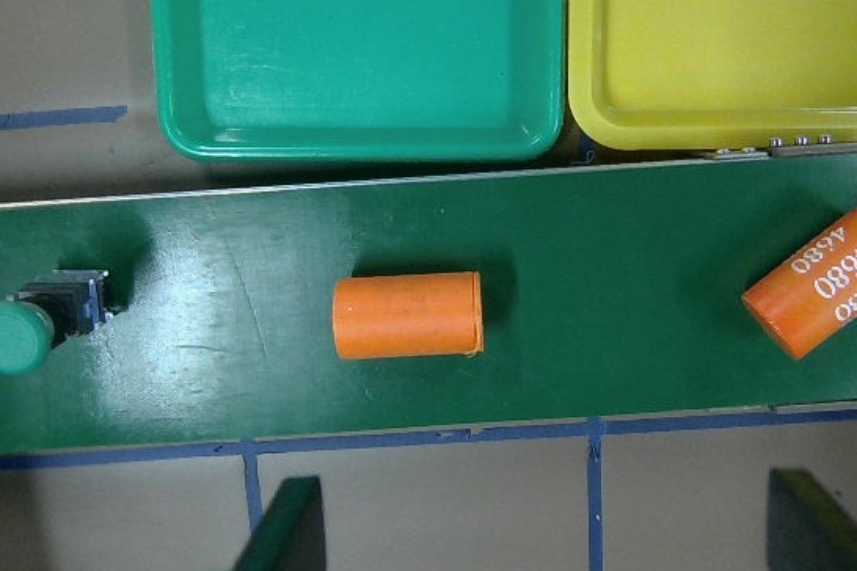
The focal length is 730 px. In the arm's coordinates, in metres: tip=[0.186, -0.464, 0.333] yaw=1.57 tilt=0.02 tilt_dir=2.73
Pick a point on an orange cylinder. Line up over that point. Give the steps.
Orange cylinder: at (854, 261)
Spot straight below the gripper: (505, 281)
Gap right in the picture: about 0.194 m
Gap up in the picture: about 0.009 m
Picture right, in the arm's axes = (cos(yaw), sin(yaw)) = (cos(1.57), sin(1.57)) = (0.001, 1.000)
Picture up, in the arm's axes = (-sin(yaw), cos(yaw)) = (-1.000, 0.001)
Move = gap right * picture right + gap up * picture up = 0.194 * (0.001, 1.000) + 0.009 * (-1.000, 0.001) = (-0.009, 0.194) m
Goal = tip + move = (0.186, -0.464) + (-0.009, 0.194) = (0.177, -0.270) m
Distance to move = sqrt((-0.009)^2 + 0.194^2) = 0.194 m
Lined up already (within 0.02 m)? 0.194 >= 0.02, so no
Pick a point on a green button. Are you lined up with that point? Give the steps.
Green button: at (18, 328)
Spot straight below the gripper: (505, 281)
Gap right in the picture: about -0.250 m
Gap up in the picture: about -0.007 m
Picture right, in the arm's axes = (cos(yaw), sin(yaw)) = (cos(1.57), sin(1.57)) = (0.001, 1.000)
Picture up, in the arm's axes = (-sin(yaw), cos(yaw)) = (-1.000, 0.001)
Move = gap right * picture right + gap up * picture up = -0.250 * (0.001, 1.000) + (-0.007) * (-1.000, 0.001) = (0.007, -0.250) m
Goal = tip + move = (0.186, -0.464) + (0.007, -0.250) = (0.193, -0.714) m
Distance to move = sqrt(0.007^2 + (-0.250)^2) = 0.250 m
Lined up (within 0.02 m)? 0.250 >= 0.02, so no
